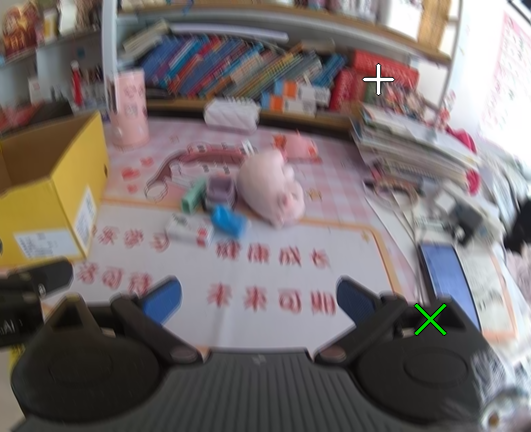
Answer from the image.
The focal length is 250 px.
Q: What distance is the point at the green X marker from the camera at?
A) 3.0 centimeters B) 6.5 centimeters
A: B
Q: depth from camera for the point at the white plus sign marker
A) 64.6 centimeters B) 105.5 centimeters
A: A
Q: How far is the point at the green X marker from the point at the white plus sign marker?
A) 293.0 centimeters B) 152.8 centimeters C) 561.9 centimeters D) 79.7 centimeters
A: D
